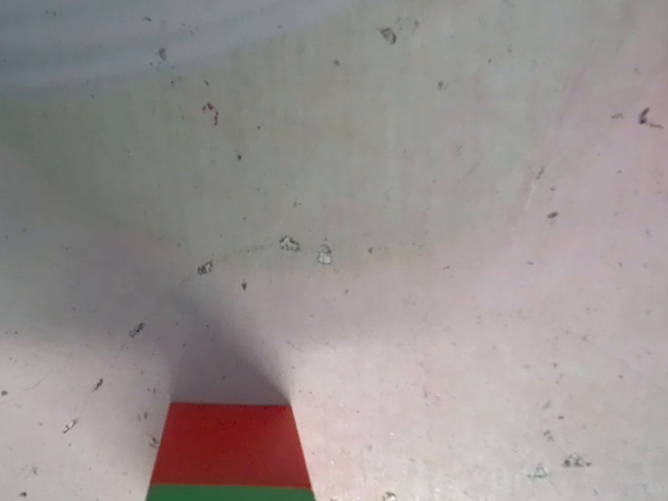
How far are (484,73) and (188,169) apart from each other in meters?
0.07

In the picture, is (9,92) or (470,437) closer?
(9,92)

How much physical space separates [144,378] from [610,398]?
0.387 feet

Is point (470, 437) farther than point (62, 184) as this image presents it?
Yes

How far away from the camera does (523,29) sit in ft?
0.44

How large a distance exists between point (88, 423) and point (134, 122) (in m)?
0.07

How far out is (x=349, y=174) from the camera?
5.24 inches

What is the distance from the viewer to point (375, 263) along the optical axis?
0.14m

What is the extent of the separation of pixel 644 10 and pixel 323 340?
97 mm

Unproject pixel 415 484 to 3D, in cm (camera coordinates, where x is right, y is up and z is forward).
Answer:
(2.0, -5.8, 14.8)

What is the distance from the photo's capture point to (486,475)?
151 mm

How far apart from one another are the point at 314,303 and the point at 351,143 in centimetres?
3.6

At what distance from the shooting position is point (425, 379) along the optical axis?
0.472 feet

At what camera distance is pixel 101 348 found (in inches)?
5.04

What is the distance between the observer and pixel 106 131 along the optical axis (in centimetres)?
12.1

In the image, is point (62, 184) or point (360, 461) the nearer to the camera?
point (62, 184)

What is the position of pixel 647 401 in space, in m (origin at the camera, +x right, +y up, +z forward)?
(0.077, -0.037, 0.155)

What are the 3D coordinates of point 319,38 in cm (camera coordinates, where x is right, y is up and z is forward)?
(-0.5, 4.3, 12.7)

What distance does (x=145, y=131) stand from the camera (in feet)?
0.40

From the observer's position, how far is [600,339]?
0.15 meters
